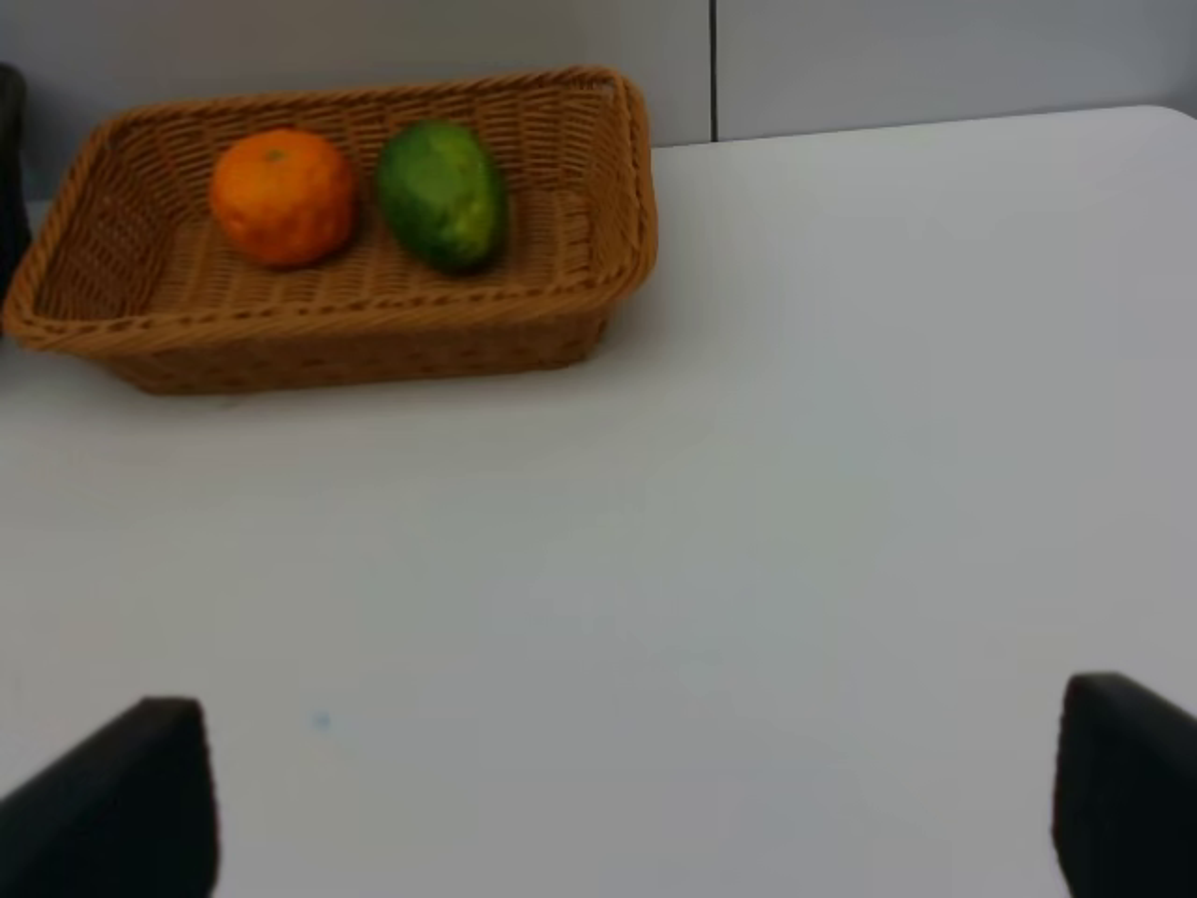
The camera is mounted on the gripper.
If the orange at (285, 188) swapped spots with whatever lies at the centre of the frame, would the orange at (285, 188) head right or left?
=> right
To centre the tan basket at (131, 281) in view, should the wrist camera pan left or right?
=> left
